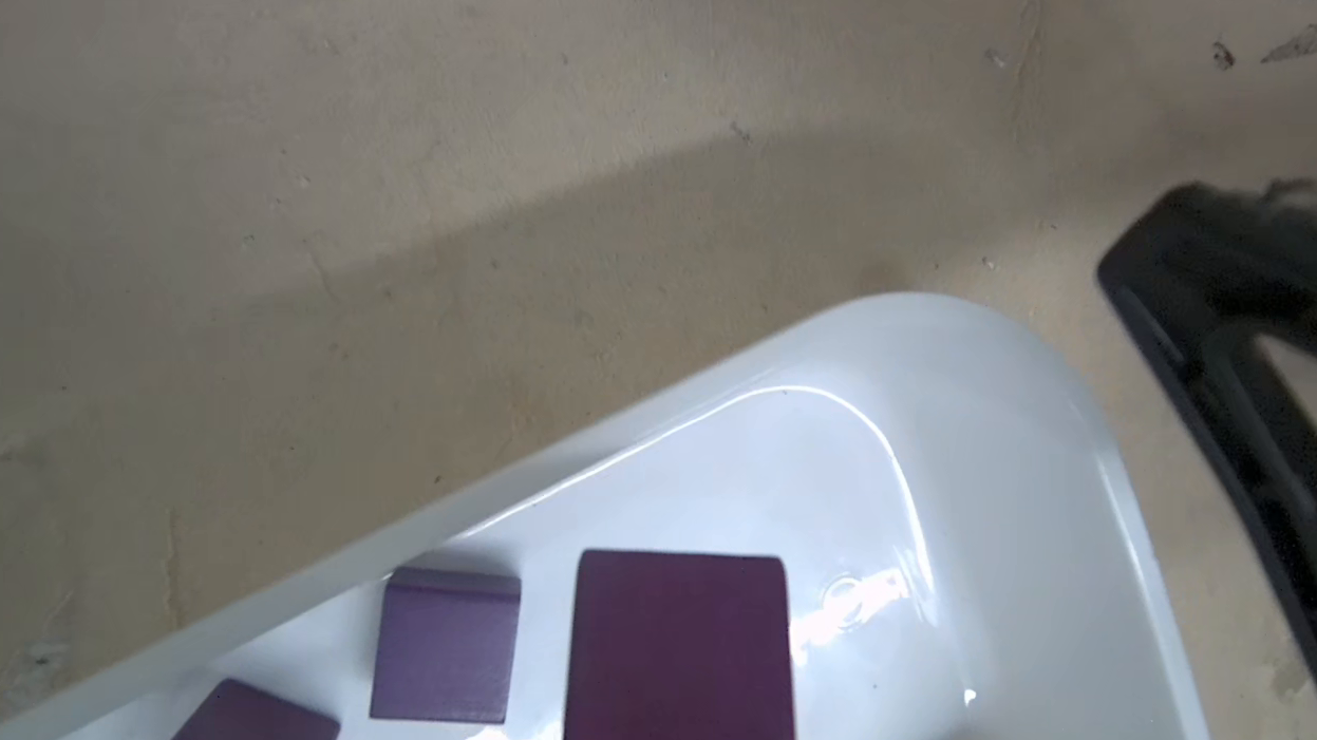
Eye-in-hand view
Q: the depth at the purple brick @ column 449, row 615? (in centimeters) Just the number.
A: 15.9
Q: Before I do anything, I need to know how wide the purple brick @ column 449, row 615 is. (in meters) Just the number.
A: 0.030
